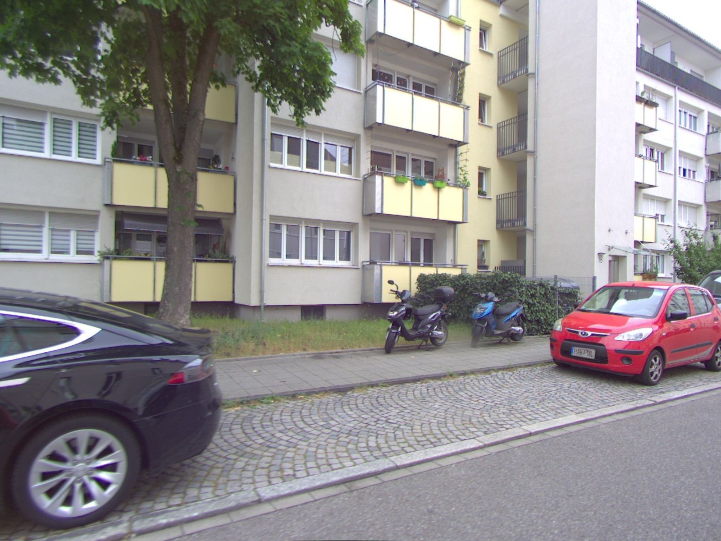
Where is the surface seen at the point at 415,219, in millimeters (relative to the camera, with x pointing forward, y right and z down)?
(16021, 1961, -1771)

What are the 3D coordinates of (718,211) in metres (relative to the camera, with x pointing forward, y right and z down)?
(29.73, 23.36, -3.70)

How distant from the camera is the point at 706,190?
27180 millimetres

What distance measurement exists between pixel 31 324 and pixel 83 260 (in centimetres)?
1113

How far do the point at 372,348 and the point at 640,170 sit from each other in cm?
2045

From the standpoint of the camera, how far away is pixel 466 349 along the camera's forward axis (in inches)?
340

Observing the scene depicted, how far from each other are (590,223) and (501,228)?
4040 mm

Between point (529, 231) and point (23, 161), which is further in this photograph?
point (529, 231)

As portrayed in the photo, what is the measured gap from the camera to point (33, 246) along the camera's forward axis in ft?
40.2

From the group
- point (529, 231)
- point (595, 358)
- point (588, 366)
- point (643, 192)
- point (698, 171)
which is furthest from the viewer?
point (698, 171)

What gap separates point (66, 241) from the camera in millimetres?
12610

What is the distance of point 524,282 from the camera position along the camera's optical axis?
1127 centimetres

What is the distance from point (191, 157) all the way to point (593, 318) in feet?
25.4

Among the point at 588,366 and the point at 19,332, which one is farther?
the point at 588,366

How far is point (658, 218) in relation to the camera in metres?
25.6

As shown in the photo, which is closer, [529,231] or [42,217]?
[42,217]

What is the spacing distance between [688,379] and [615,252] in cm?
972

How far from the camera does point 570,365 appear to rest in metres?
7.61

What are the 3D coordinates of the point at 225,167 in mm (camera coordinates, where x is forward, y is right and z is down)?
(13999, -4281, -3161)

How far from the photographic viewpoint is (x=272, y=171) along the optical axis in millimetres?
12943

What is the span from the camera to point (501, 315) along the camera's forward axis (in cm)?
994

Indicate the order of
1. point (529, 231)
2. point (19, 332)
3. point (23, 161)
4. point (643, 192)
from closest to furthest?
point (19, 332) < point (23, 161) < point (529, 231) < point (643, 192)

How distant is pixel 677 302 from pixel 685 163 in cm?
2478
